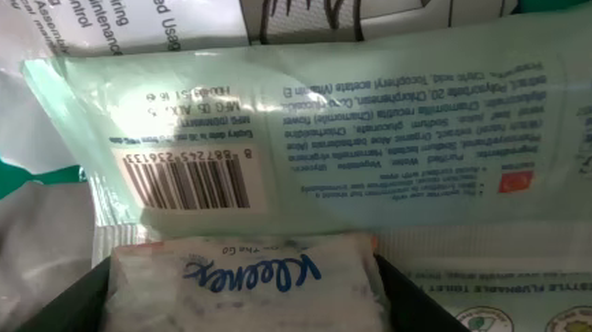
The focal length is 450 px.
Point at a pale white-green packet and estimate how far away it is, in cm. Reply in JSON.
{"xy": [495, 122], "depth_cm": 7.1}
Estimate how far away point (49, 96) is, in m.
0.088
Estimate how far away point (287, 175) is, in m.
0.080
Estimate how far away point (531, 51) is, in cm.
7.0
